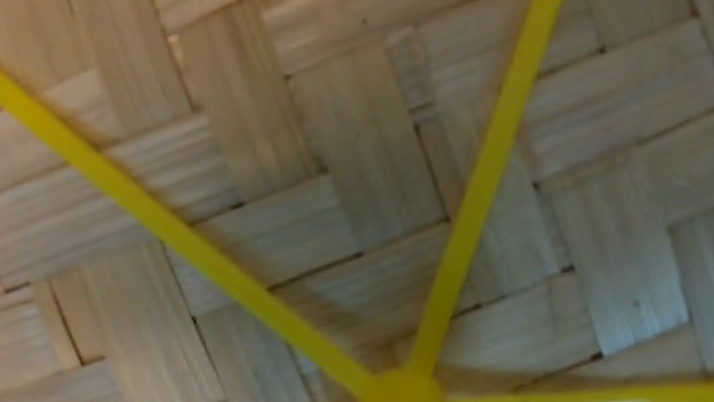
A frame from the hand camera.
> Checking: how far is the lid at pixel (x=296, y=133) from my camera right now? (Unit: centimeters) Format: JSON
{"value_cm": 13.5}
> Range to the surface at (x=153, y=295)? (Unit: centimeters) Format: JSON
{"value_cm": 14.1}
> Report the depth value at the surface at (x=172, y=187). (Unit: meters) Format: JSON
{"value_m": 0.138}
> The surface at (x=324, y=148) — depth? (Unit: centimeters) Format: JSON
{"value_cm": 13.5}
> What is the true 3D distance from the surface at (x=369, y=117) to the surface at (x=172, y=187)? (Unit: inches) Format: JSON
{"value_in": 1.2}
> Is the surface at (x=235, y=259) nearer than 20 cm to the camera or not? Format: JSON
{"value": true}
